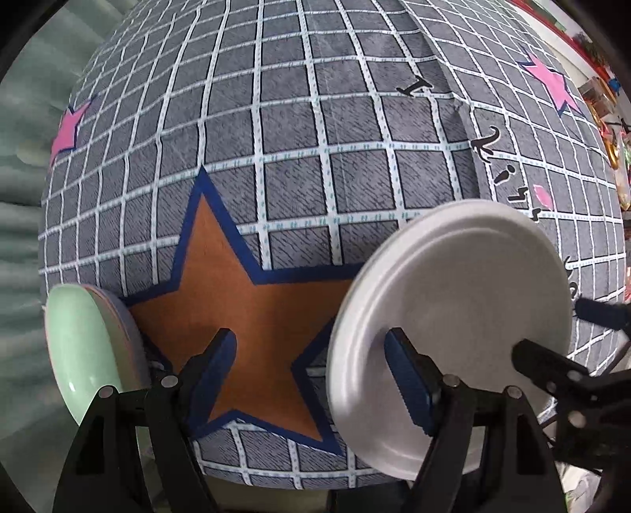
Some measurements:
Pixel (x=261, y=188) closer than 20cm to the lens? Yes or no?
yes

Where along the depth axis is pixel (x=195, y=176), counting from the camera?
12.4cm

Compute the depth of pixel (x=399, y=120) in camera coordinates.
11.7cm

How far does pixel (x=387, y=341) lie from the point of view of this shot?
10.4cm

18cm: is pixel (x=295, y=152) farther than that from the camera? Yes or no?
no

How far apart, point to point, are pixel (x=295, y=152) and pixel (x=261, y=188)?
2.7cm

